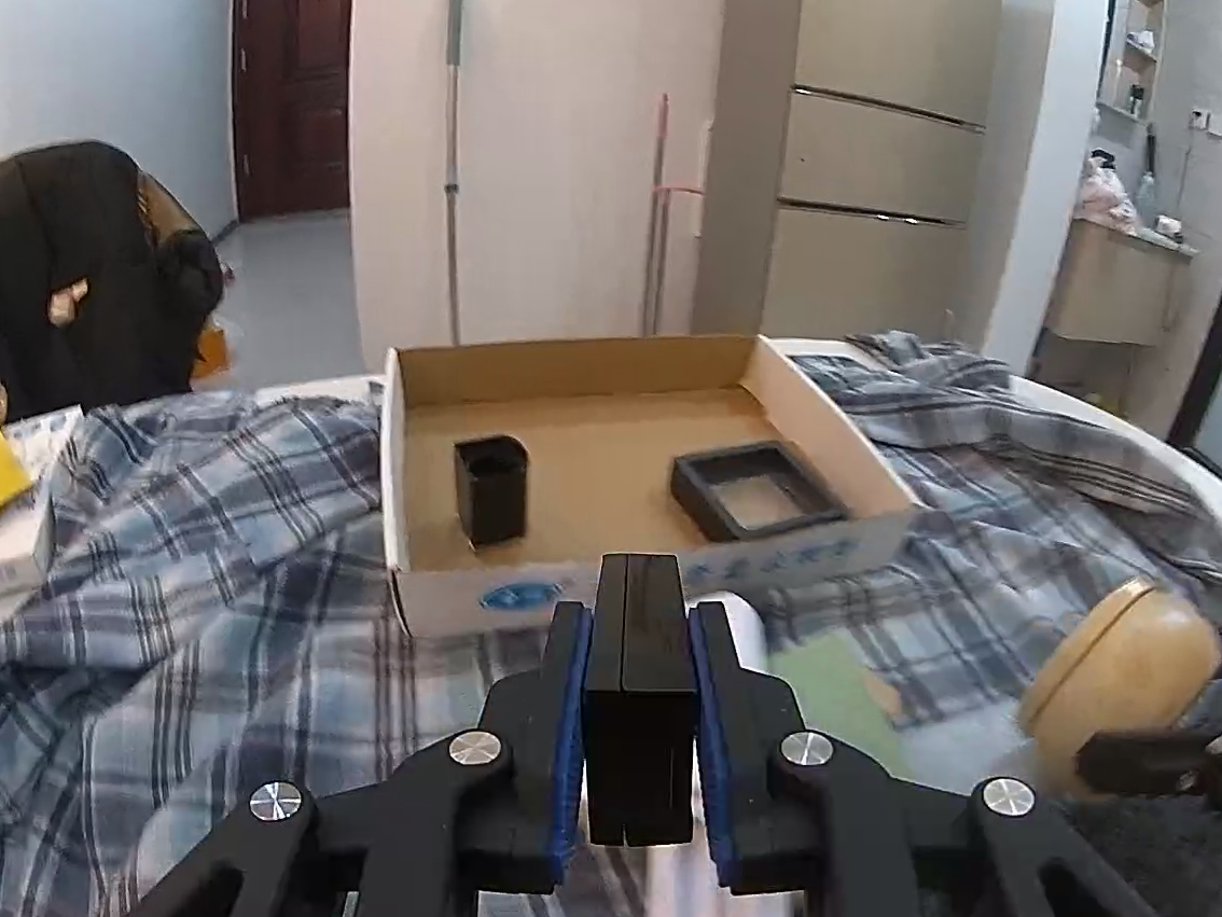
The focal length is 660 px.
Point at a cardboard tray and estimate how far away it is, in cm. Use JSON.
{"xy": [424, 476], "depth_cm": 33.5}
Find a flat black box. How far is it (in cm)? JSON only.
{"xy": [638, 724], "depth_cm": 8.9}
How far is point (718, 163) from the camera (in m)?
1.595
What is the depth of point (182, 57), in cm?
239.4
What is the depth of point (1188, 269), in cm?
176.1
